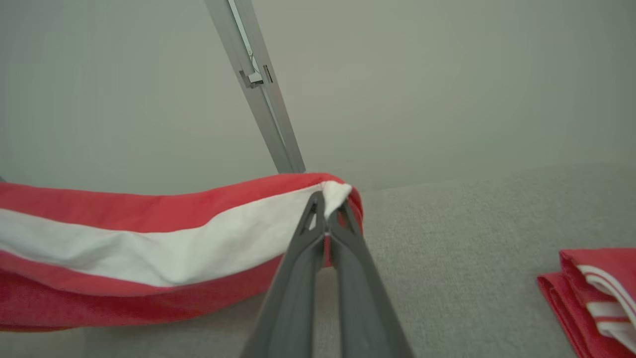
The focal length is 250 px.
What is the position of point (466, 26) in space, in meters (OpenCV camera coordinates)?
(0.254, -0.258, 0.407)

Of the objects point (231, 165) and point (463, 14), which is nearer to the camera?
point (463, 14)

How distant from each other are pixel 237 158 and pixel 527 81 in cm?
63.9

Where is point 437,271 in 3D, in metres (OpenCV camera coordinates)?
(0.103, 0.080, 0.208)

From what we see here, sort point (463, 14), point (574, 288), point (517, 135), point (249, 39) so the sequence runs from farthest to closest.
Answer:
point (517, 135), point (249, 39), point (463, 14), point (574, 288)

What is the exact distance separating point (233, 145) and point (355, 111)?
306mm

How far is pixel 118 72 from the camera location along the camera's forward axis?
52.3cm

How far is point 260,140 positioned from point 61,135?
0.57 metres

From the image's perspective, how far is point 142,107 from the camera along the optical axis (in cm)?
56.8

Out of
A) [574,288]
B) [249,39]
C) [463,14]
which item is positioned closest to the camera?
[574,288]

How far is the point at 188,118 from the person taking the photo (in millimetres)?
574

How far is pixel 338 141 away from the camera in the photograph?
1.862 feet

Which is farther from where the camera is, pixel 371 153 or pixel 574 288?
pixel 371 153

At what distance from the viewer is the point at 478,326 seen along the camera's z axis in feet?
0.55

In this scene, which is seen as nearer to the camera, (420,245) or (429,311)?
(429,311)

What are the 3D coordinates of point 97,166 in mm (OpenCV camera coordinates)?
(-645, -35, 699)

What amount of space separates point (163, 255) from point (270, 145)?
47.8 cm

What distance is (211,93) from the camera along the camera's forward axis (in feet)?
1.74

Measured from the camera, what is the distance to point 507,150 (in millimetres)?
532

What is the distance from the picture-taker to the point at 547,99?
0.46 meters

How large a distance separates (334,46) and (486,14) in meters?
0.26

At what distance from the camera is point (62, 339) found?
0.23m

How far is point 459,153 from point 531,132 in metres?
0.14
